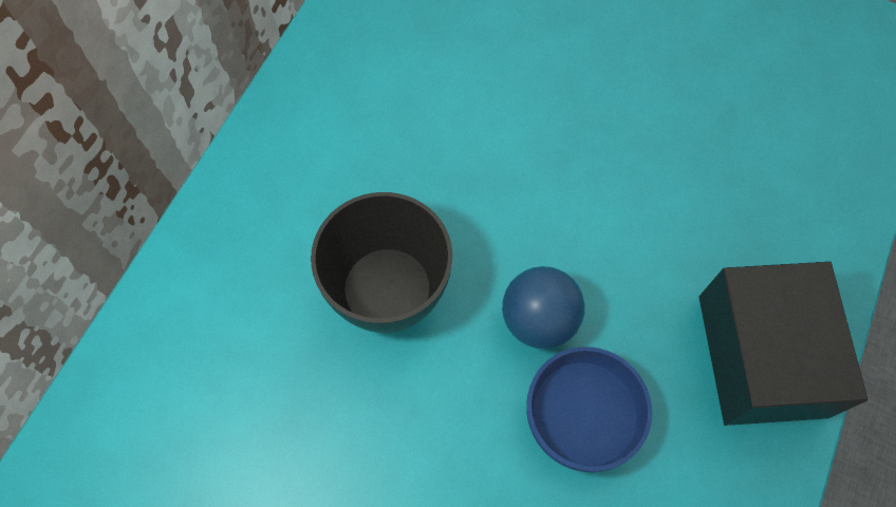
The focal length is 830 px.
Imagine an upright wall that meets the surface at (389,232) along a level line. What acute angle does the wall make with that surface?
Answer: 16 degrees
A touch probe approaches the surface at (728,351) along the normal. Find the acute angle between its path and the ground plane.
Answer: 0 degrees
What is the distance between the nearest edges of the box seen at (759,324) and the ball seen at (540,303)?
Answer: 9.0 centimetres
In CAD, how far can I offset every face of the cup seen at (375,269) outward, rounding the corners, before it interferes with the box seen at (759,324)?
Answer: 18.1 centimetres
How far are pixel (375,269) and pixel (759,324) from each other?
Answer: 26.5 centimetres
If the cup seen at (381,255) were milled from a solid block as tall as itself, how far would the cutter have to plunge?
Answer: 6.2 centimetres
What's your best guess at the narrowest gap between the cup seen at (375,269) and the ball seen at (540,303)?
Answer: 4.1 centimetres
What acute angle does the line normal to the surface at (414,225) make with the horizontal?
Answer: 11 degrees
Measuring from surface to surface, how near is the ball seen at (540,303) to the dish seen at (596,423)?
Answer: 0.4 centimetres
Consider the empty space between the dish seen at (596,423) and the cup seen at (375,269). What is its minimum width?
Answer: 8.1 centimetres
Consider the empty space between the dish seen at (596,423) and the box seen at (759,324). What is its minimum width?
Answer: 5.4 centimetres
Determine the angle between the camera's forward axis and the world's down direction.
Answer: 23 degrees
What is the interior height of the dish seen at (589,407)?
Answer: 1.9 centimetres
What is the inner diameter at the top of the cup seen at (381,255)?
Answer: 8.6 centimetres
